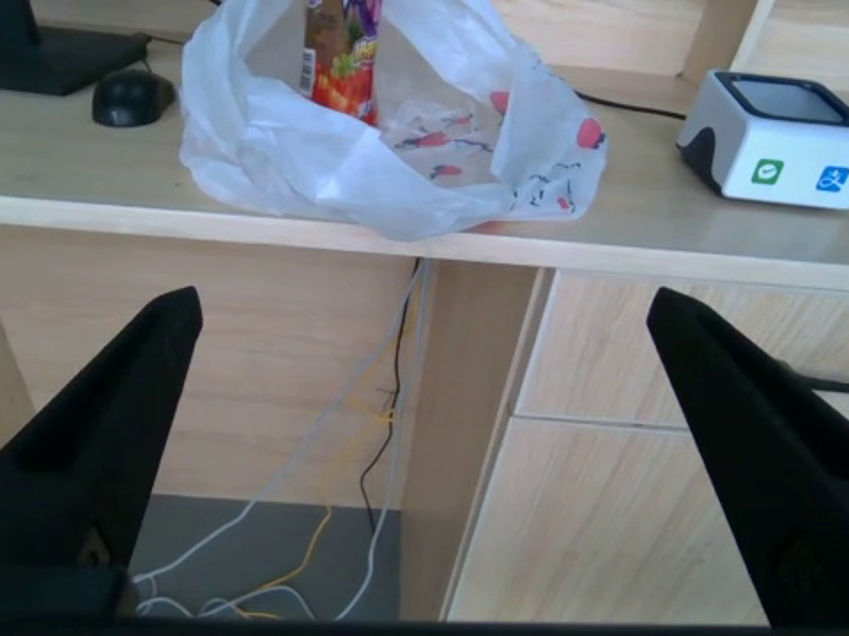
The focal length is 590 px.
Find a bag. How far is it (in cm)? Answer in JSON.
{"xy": [464, 103], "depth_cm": 50.1}
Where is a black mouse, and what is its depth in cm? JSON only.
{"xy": [133, 96], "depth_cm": 46.0}
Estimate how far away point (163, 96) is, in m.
0.488
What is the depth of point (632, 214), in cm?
39.5
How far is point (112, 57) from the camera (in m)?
0.573
